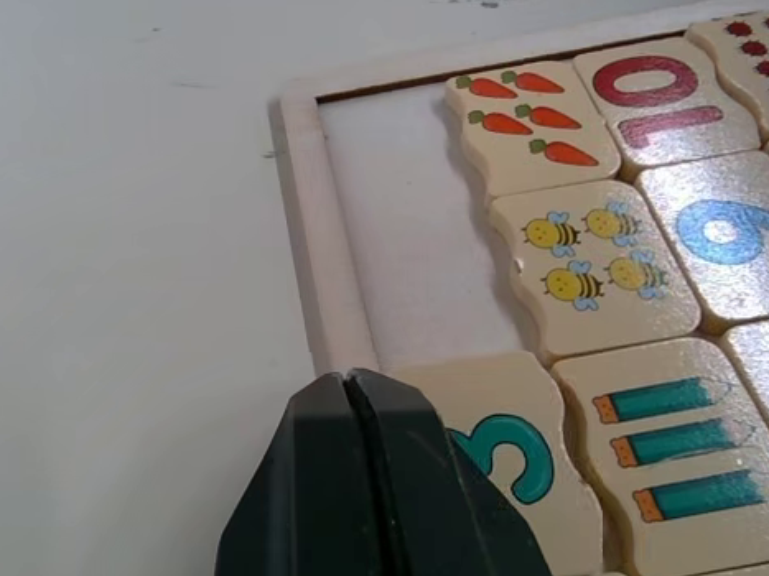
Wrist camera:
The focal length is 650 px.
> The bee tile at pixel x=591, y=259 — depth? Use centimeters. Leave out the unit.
11.8
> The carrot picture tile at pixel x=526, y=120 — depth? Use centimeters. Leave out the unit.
13.8
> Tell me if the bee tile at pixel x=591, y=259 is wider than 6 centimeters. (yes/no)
No.
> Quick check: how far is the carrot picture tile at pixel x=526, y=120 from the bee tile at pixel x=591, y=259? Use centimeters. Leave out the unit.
3.8
